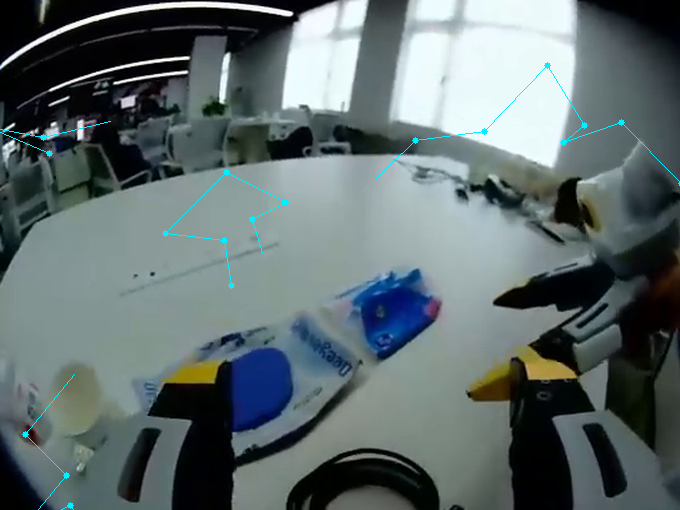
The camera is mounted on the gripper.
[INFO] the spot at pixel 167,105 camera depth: 390.0 cm
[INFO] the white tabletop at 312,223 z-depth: 54.0 cm
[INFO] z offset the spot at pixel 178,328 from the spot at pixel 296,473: 11.2 cm
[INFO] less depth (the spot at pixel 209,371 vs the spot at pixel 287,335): the spot at pixel 209,371
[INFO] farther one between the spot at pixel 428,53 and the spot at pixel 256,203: the spot at pixel 428,53
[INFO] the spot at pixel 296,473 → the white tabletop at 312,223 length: 45.0 cm
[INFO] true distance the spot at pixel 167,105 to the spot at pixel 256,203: 549.3 cm
